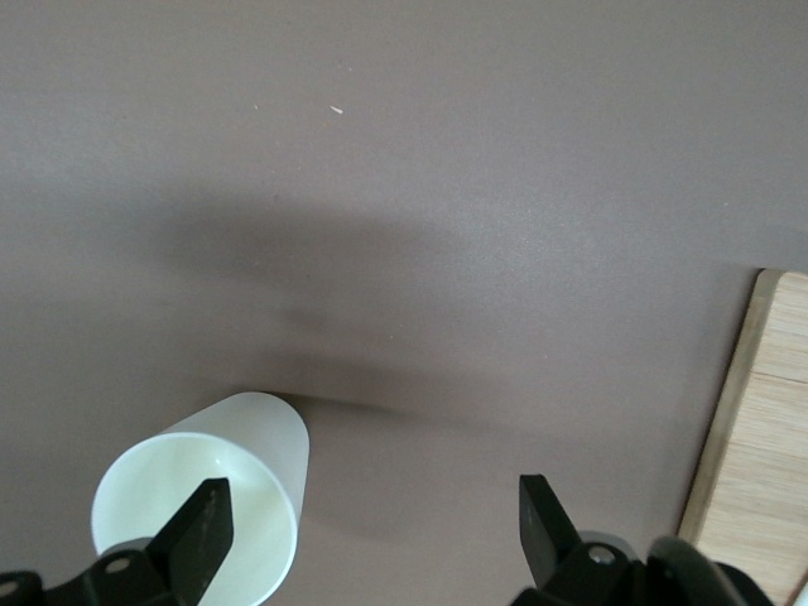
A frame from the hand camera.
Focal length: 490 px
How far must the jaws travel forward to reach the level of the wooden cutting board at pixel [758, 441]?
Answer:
77 mm
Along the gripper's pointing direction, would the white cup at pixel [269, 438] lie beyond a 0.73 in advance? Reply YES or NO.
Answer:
YES
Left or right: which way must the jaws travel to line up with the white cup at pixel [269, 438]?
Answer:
left
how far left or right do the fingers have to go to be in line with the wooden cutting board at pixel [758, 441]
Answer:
right by 189 mm
